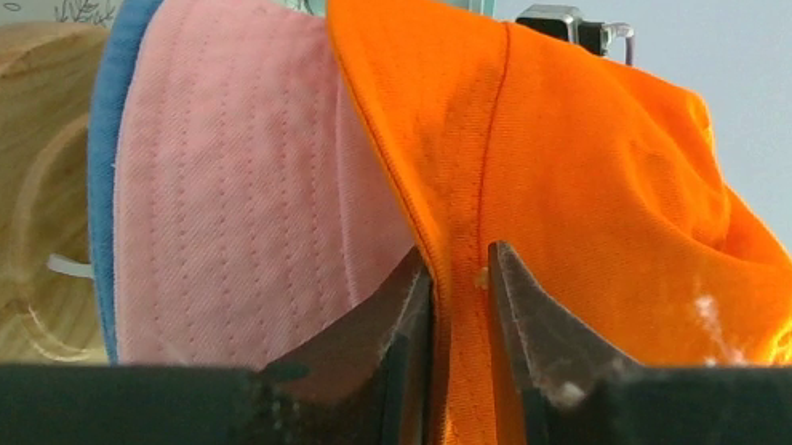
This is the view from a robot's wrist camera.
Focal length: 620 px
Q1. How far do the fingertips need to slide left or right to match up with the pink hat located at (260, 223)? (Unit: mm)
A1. 52 mm to the left

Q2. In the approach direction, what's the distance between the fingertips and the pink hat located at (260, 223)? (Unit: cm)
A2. 1.1 cm

